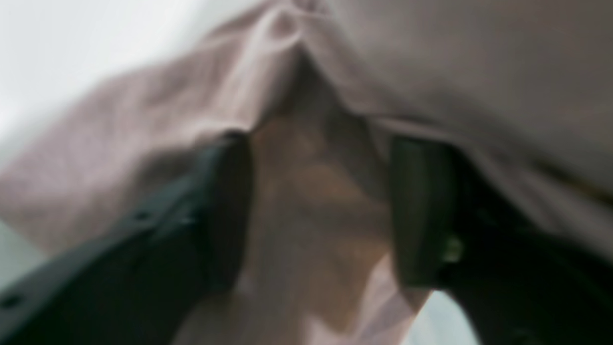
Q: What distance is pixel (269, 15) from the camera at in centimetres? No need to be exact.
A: It's 12 centimetres away.
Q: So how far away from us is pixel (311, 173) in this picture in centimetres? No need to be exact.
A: The depth is 12 centimetres.
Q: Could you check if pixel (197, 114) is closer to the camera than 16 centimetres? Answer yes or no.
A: yes
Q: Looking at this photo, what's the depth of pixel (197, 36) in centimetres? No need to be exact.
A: Estimated at 12 centimetres.
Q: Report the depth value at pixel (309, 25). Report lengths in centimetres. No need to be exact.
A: 11 centimetres.
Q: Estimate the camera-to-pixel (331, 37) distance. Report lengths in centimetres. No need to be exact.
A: Pixel (331, 37) sits about 11 centimetres away.
